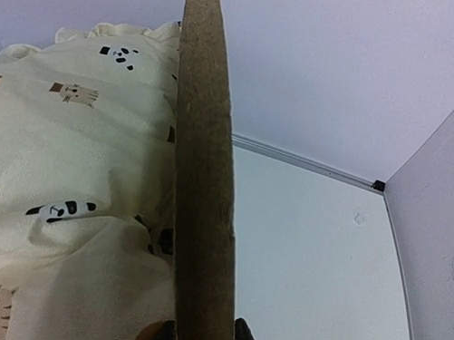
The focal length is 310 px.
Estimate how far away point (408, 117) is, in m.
0.579
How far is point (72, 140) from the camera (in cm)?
14.3
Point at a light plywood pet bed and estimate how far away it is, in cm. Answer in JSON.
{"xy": [204, 138], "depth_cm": 6.3}
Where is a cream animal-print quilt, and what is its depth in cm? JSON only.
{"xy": [43, 138], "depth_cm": 13.7}
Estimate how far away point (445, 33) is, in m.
0.426
